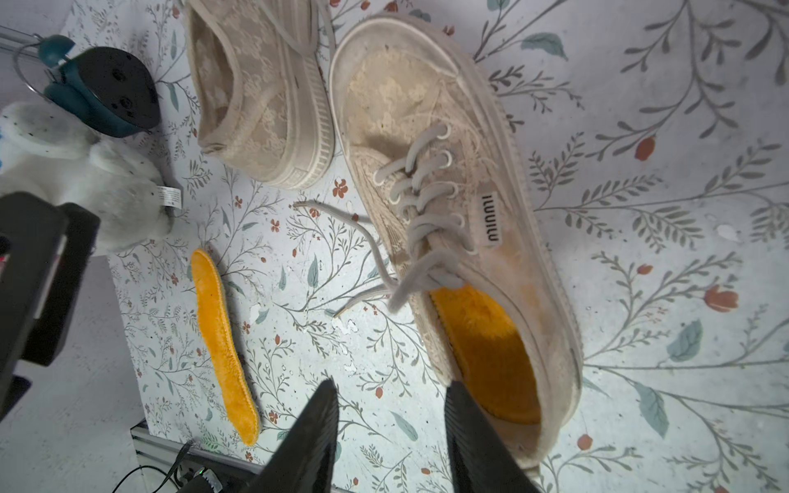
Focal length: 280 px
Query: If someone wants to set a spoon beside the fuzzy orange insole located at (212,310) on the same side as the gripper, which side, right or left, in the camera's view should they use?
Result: right
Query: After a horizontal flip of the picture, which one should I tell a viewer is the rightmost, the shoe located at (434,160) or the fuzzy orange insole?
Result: the fuzzy orange insole
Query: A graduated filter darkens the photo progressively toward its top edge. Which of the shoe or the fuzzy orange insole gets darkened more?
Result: the shoe
